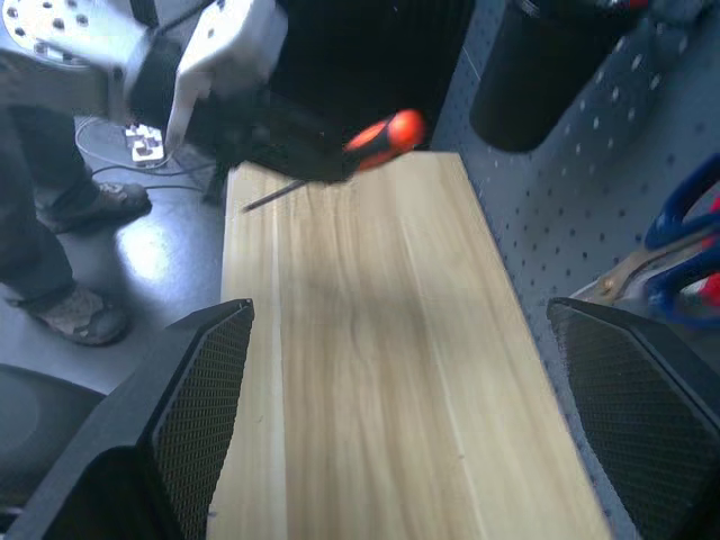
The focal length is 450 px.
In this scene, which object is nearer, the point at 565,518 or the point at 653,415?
the point at 653,415

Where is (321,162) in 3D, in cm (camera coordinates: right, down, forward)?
(-2.1, -6.7, 27.9)

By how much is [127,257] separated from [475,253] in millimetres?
1015

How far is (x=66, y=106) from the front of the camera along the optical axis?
247 mm

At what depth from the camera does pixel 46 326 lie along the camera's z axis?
1036 millimetres

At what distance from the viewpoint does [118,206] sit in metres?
1.23

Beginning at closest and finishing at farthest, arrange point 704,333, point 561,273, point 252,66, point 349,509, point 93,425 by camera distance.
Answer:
point 93,425
point 252,66
point 704,333
point 349,509
point 561,273

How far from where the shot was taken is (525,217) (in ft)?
1.42

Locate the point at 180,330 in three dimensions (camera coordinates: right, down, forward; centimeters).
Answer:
(-3.2, 1.1, 8.0)

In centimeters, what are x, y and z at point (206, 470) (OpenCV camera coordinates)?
(-2.5, 3.4, 7.4)

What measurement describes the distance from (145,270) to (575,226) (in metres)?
1.09

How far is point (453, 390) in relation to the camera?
376mm

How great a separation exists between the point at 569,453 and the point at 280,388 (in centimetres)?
24.0

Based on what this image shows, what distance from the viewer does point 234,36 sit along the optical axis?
19.9 cm

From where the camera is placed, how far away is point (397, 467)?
1.088 feet

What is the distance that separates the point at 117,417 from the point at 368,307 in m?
0.36

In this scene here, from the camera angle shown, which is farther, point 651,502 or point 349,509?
point 349,509

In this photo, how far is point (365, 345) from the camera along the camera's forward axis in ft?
1.29

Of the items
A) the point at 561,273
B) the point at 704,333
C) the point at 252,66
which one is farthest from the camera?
the point at 561,273

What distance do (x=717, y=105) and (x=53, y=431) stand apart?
490 millimetres

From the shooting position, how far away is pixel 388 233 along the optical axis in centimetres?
48.3

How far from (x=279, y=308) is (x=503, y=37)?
27.6cm
